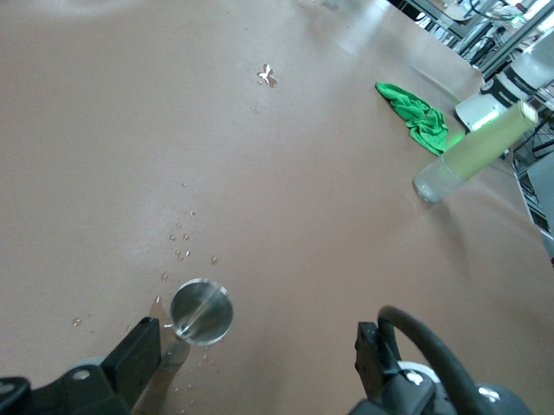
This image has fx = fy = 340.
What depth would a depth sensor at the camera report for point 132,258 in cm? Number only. 36
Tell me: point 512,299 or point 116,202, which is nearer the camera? point 116,202
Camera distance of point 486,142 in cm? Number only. 60
